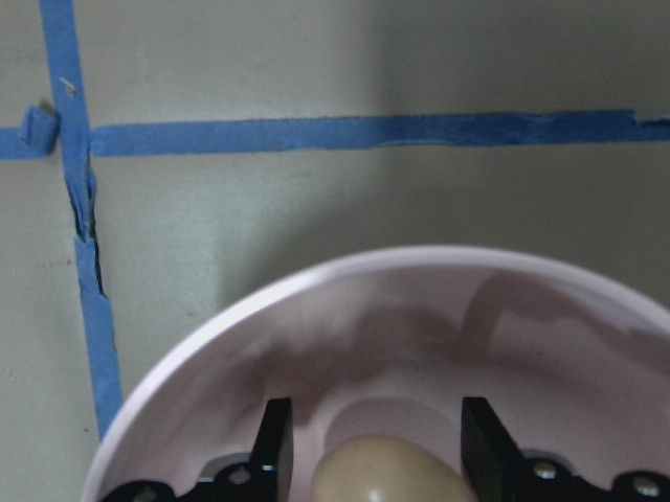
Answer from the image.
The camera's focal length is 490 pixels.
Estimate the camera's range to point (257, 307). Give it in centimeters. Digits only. 16.3
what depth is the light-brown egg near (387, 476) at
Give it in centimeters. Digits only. 14.7
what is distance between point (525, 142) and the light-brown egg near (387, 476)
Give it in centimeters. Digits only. 11.2
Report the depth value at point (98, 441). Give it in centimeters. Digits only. 17.3
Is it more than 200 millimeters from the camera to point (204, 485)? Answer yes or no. No
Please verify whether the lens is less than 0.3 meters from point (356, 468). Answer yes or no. Yes
